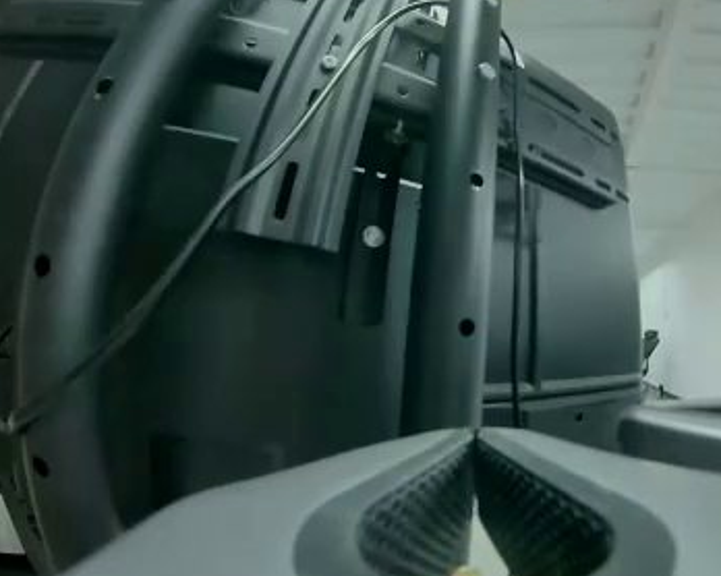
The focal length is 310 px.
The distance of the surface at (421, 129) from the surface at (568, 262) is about twenty-six centimetres.
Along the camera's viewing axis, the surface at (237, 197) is nineteen centimetres out.
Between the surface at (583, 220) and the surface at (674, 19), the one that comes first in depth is the surface at (583, 220).
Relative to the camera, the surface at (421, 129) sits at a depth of twenty-three centimetres.
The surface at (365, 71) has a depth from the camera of twenty-one centimetres.
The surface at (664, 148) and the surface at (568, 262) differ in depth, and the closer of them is the surface at (568, 262).
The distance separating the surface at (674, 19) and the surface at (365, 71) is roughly one hundred eighty-six centimetres.
